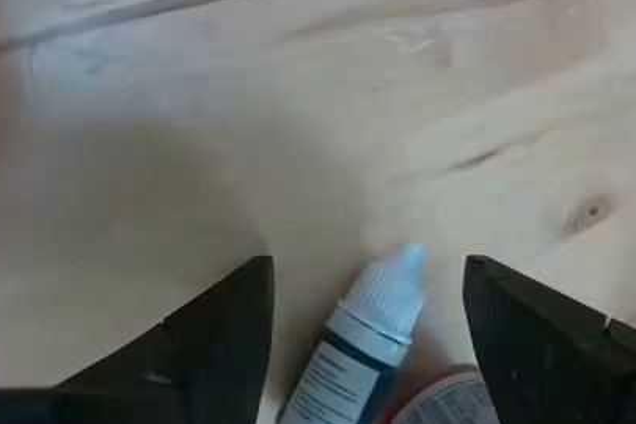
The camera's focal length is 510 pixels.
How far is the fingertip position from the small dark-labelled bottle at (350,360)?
Roughly 0.017 m
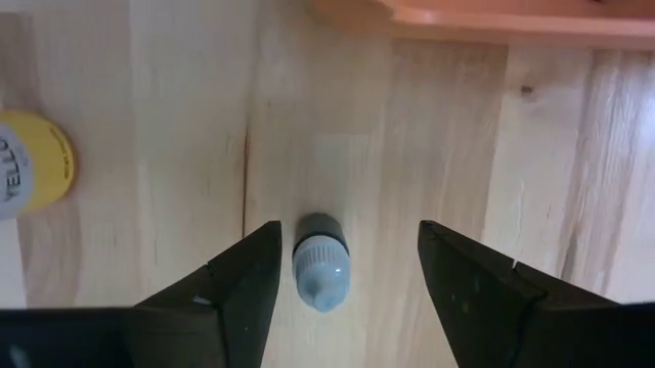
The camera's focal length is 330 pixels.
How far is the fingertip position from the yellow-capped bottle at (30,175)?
Roughly 0.101 m
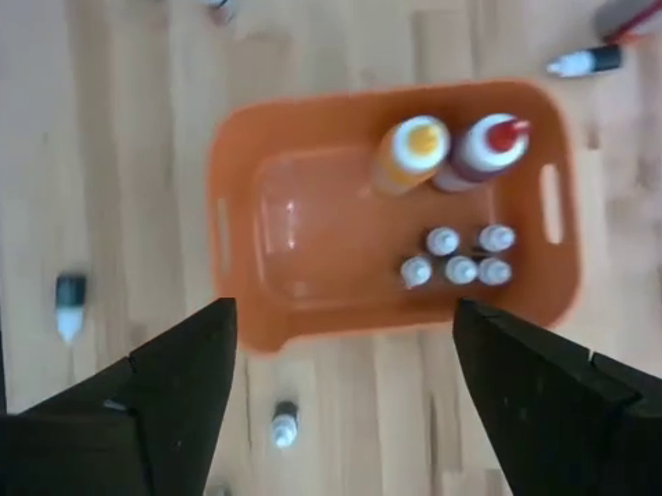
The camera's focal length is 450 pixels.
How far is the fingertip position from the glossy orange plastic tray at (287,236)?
Roughly 0.221 m
